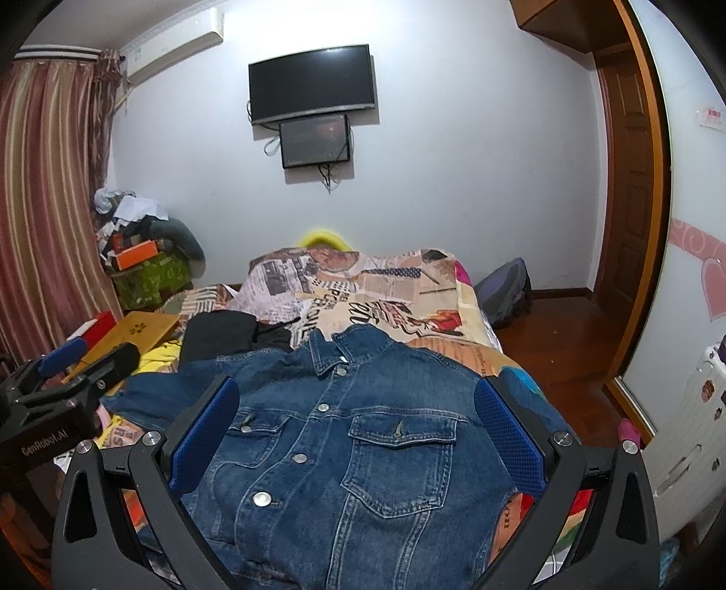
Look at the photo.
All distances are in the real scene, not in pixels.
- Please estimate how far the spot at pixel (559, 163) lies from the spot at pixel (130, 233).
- Straight line: 267.7 cm.
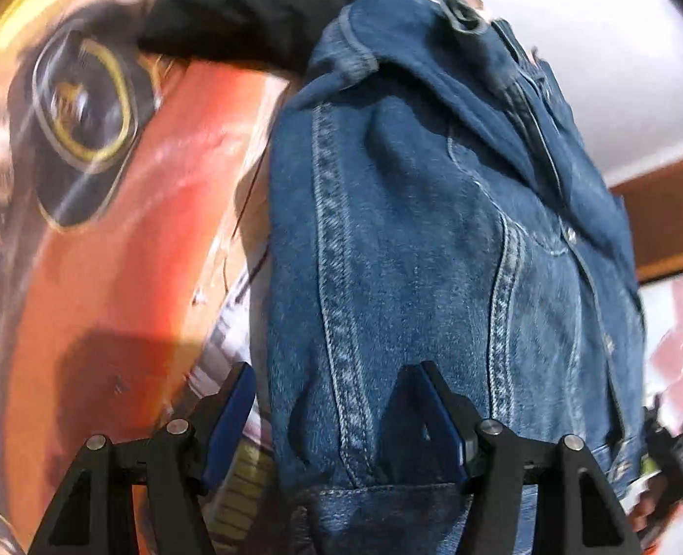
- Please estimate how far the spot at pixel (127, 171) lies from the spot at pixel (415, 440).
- Straight line: 19.5 cm.
